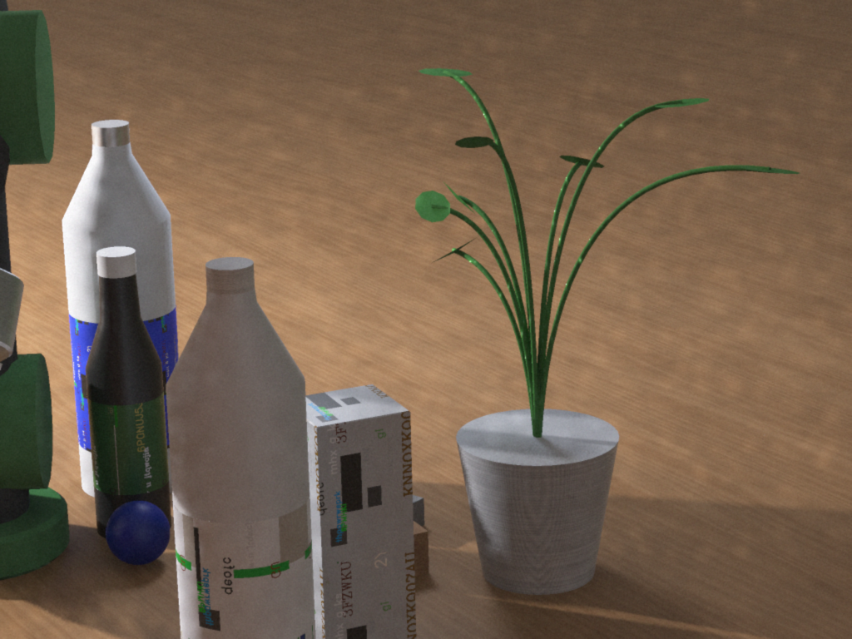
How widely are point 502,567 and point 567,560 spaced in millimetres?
49

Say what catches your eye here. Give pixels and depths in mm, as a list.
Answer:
- bottle [125, 397]: 1690 mm

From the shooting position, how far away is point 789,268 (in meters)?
2.428

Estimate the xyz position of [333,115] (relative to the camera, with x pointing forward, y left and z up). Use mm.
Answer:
(3273, 140, 308)

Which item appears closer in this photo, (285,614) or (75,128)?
(285,614)

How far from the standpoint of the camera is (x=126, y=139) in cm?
175.5

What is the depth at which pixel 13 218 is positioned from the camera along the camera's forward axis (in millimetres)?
2720

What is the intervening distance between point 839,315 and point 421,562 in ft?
2.517

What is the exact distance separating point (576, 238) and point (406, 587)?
1.135 m

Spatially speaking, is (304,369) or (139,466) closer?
(139,466)

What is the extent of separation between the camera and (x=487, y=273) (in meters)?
1.636

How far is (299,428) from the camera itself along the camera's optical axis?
1.365 metres

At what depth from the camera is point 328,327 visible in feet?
7.404

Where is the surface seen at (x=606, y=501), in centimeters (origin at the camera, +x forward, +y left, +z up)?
(161.8, -13.4, -13.5)

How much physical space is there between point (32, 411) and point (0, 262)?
0.377ft

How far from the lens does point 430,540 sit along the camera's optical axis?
5.629 ft

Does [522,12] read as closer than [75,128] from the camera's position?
No

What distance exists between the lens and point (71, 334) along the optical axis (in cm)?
179.3
